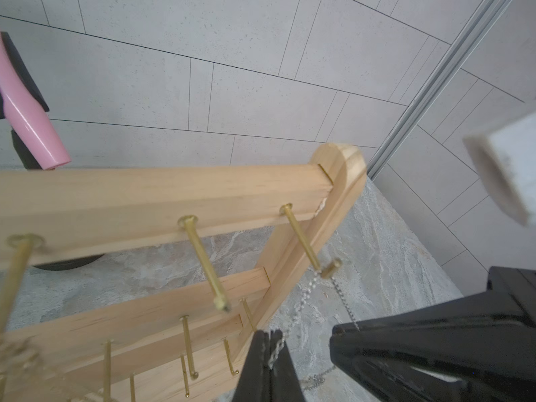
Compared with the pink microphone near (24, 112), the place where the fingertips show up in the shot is lower.
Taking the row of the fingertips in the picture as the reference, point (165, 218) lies above it.
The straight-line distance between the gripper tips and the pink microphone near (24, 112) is 24.3 cm.
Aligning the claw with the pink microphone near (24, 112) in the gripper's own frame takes 19.3 cm to the left and 7.4 cm up.
